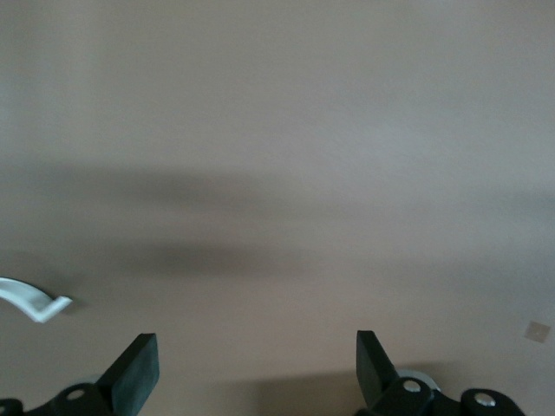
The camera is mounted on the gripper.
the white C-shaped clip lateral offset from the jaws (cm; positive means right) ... -26
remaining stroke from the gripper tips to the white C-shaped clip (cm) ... 19
